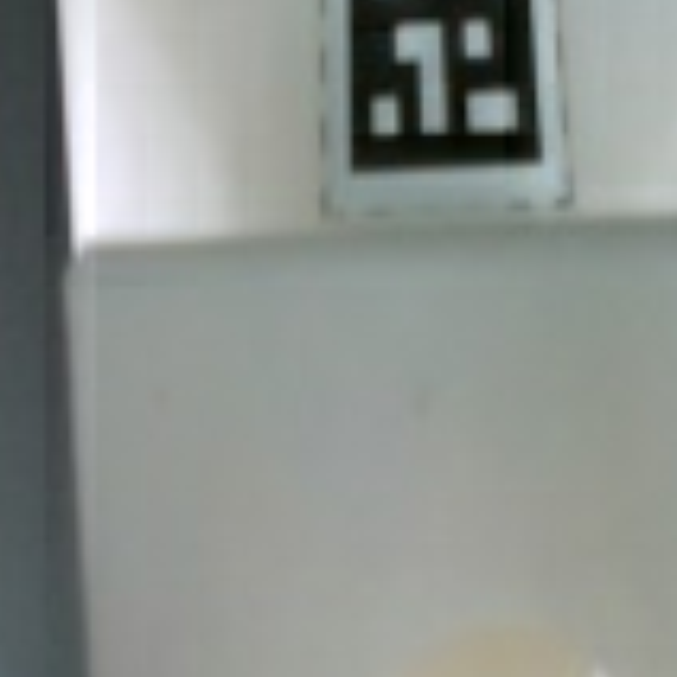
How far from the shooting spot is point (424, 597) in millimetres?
72

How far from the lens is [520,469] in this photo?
0.070m

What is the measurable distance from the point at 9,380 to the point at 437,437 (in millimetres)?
85

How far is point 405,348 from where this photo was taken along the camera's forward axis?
69mm

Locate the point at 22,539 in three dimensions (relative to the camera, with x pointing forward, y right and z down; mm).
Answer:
(142, -43, 15)

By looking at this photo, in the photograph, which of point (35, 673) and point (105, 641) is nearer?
point (105, 641)

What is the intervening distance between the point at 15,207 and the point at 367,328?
0.260 ft

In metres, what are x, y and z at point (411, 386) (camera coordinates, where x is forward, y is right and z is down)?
(0.070, 0.005, 0.002)

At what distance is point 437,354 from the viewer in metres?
0.069

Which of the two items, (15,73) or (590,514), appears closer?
(590,514)

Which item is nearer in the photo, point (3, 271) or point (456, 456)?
point (456, 456)

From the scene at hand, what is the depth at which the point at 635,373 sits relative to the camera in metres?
0.069

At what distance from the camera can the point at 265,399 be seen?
7.0cm

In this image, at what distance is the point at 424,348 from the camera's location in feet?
0.227

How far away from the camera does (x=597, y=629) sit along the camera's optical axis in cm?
7.2

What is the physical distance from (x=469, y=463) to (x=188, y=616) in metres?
0.021

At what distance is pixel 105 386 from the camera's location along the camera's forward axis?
7.0 cm

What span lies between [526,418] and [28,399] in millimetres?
88

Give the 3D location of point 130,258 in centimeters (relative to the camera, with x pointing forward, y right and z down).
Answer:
(7.0, -1.4, -0.3)
